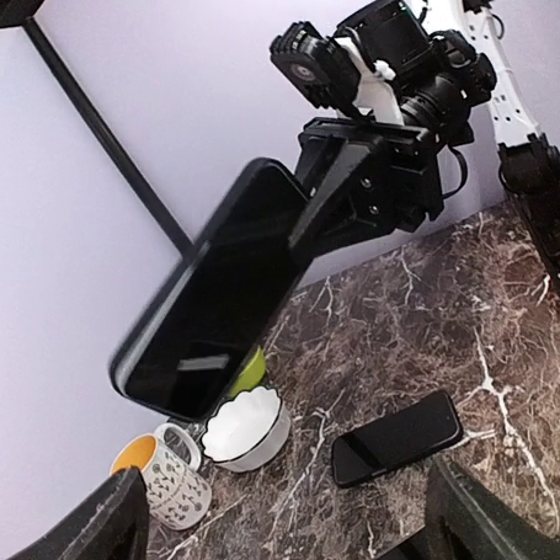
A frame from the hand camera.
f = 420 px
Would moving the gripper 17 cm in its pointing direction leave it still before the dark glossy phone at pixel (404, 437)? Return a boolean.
true
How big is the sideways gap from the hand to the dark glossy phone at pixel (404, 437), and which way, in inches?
5 in to the right
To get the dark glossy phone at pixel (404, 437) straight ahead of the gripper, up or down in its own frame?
down
